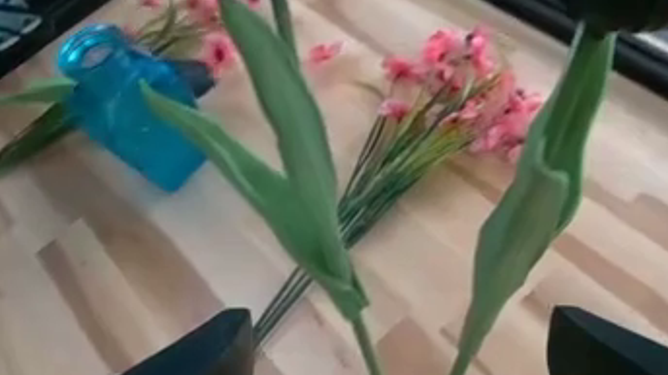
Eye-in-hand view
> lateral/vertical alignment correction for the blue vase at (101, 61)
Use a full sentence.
Depth aside, aligning with the blue vase at (101, 61) needs a move of 17.0 cm left and 1.4 cm up.
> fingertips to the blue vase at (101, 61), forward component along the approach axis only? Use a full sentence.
Measured along the approach axis, the fingertips are short of the blue vase at (101, 61) by 31.6 cm.
